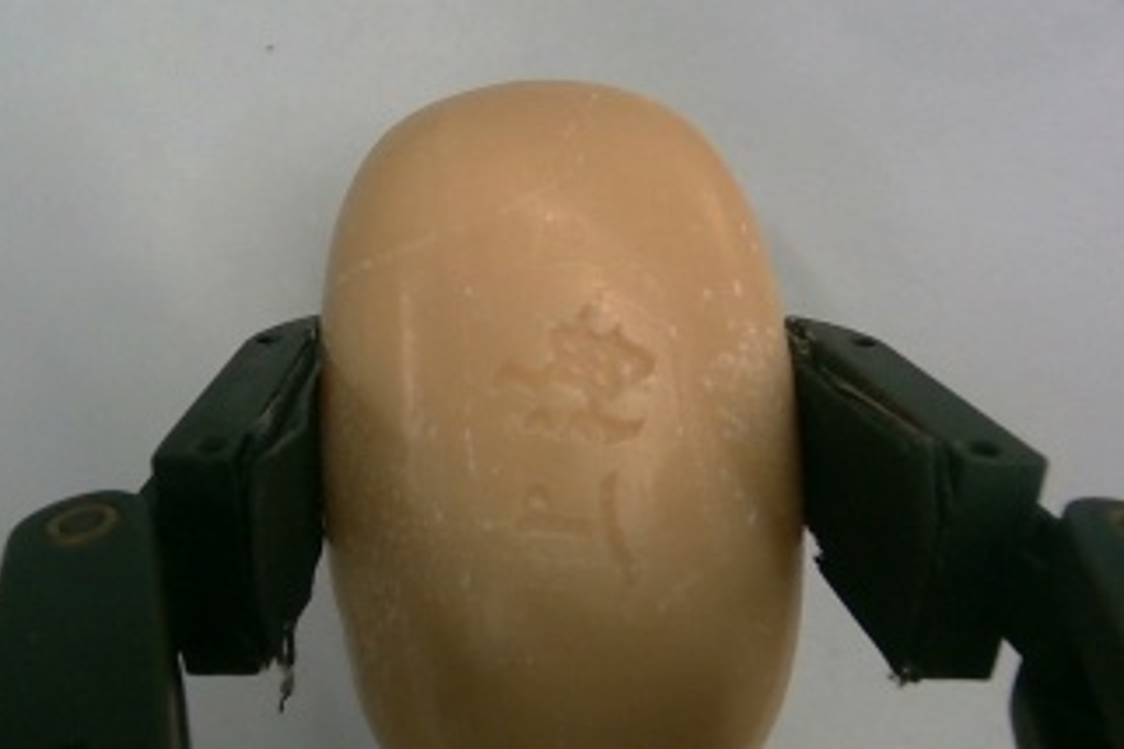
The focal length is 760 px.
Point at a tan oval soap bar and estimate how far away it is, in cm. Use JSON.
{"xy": [562, 446], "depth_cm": 7.0}
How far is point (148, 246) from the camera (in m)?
0.148
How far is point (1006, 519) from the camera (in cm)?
6.6
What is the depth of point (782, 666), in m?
0.080
